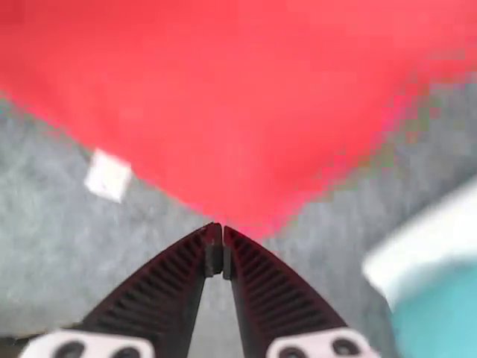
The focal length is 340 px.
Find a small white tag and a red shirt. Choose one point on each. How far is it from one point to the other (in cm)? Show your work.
Small white tag: pixel (109, 179), depth: about 18.5 cm
Red shirt: pixel (223, 98), depth: about 16.5 cm
Difference across the image: about 7.4 cm
Depth difference = 18.5 - 16.5 = 2.0 cm
Straight-line distance = sqrt(difference across the image^2 + depth difference^2) = sqrt(7.4^2 + 2.0^2) = 7.7 cm
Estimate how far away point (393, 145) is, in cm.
17.4
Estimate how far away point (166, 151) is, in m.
0.177
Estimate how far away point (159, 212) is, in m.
0.194
